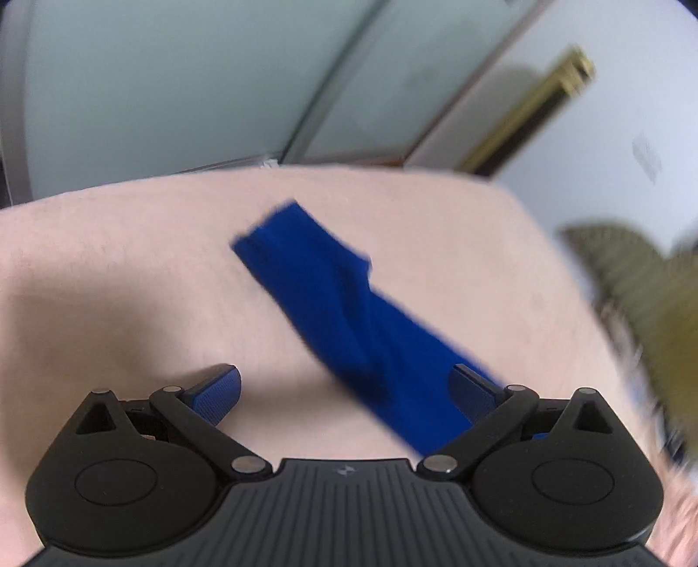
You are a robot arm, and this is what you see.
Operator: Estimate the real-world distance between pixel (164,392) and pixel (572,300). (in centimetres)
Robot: 64.0
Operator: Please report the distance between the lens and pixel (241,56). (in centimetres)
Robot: 48.1
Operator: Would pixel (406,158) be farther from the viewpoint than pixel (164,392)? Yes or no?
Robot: Yes.
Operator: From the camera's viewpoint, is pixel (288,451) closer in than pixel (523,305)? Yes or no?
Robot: Yes.
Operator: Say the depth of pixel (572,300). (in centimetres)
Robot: 50.8
